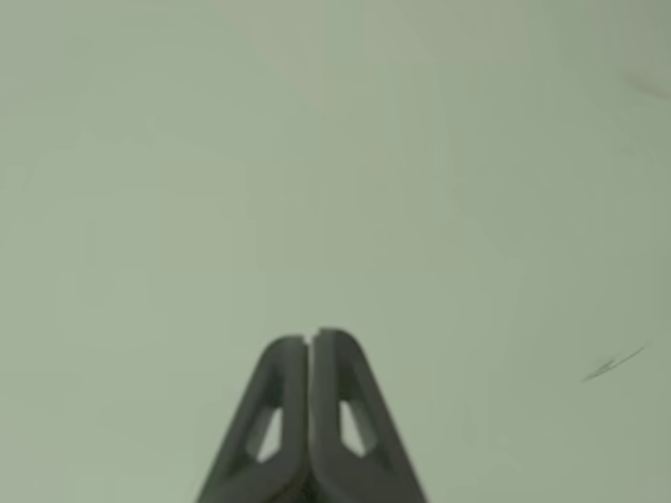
What's the camera-distance offset of the spot at pixel <152, 376> beyond the spot at pixel <5, 145>? Roughly 11.9 cm
What is the depth value of the spot at pixel <321, 116>? Roughly 53.6 cm
Depth to the spot at pixel <591, 431>, please. Roughly 73.7 cm
Find the distance between the spot at pixel <583, 155> and the camera. Roughly 58.3 cm
Would the spot at pixel <184, 308> be more than 100 cm from the camera in this shot? Write 1 for yes and 0 for no. 0
Give me the depth of the spot at pixel <154, 182>. Roughly 53.9 cm
Length of the straight line joining the spot at pixel <5, 145> and the spot at pixel <184, 308>? Roughly 17.3 cm
